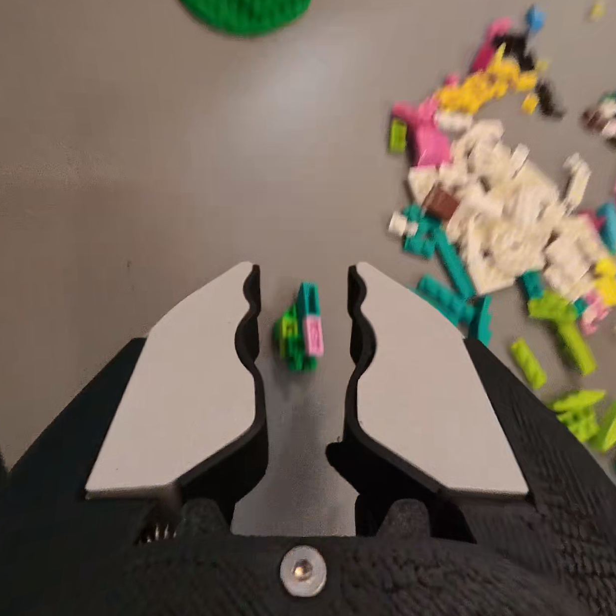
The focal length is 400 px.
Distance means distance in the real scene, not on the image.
pixel [214, 87]–pixel [423, 236] distance: 12.8 cm.
pixel [462, 492] depth: 6.4 cm.
more distant: pixel [404, 251] or pixel [15, 432]: Pixel [404, 251].
pixel [412, 395] range from camera: 8.0 cm.
real distance pixel [412, 395] to pixel [462, 492]: 2.0 cm.
pixel [303, 202] camera range: 19.3 cm.
